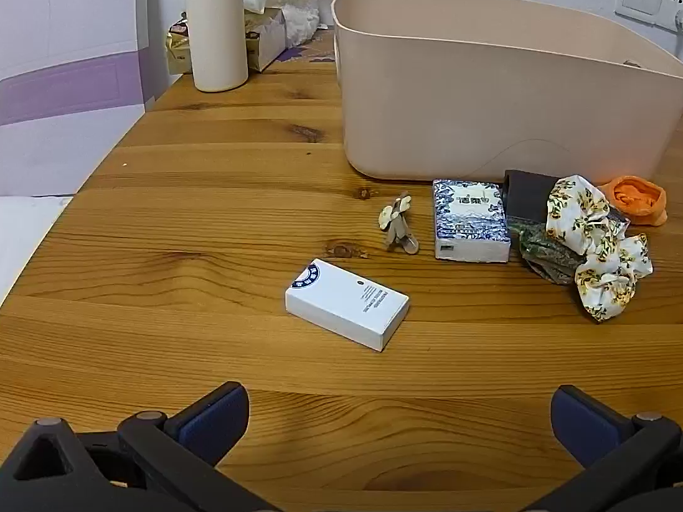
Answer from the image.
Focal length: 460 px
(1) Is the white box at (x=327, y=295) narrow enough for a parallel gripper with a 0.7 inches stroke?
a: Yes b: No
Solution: b: No
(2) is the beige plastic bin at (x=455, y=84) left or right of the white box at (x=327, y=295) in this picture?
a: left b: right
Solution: b: right
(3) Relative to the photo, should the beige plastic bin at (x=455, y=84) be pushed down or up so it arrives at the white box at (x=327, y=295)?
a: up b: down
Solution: b: down
